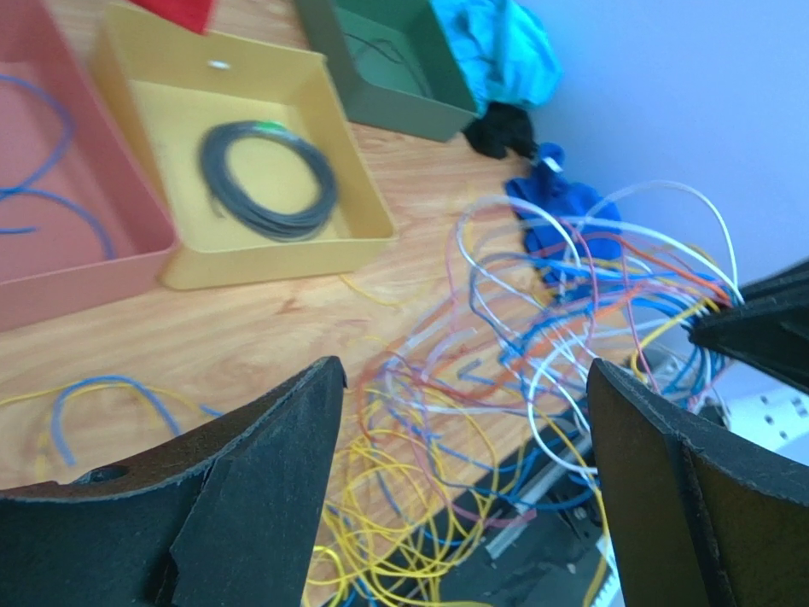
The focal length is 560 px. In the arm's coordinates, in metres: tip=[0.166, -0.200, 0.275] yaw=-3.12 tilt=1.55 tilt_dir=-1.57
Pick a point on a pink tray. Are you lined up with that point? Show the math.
Pink tray: pixel (51, 275)
Spot straight below the gripper: (170, 560)
Error right in the picture ≈ -0.114 m
Error up in the picture ≈ 0.111 m
Picture right, in the arm's axes = (cos(yaw), sin(yaw)) = (cos(-3.12), sin(-3.12)) = (-1.000, -0.022)
Picture up, in the arm's axes = (-sin(yaw), cos(yaw)) = (0.022, -1.000)
Move = error right × picture right + error up × picture up = -0.114 × (-1.000, -0.022) + 0.111 × (0.022, -1.000) = (0.116, -0.108) m
New position = tip + move = (0.166, -0.200) + (0.116, -0.108) = (0.282, -0.308) m
Distance to move = √(0.116² + (-0.108)²) = 0.158 m
Lined up (within 0.02 m)? 0.158 ≥ 0.02, so no
